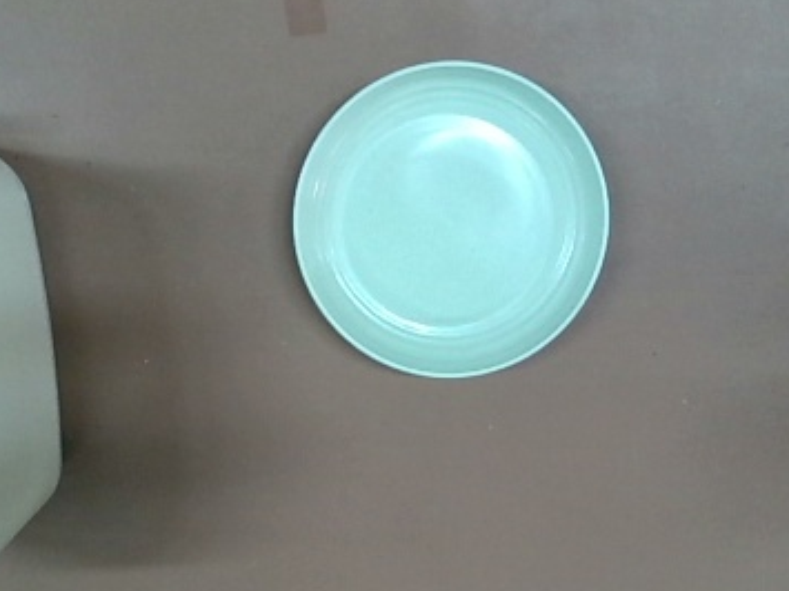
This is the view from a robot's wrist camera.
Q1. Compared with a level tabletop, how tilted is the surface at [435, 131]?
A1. 7 deg

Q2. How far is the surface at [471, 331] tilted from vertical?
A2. 76 deg

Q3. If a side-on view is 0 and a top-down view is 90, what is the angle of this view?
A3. 81 deg

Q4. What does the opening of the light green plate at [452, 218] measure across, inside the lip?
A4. 18.6 cm

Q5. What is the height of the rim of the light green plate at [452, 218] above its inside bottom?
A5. 1.4 cm

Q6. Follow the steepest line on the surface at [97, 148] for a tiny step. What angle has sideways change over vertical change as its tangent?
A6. 90 deg

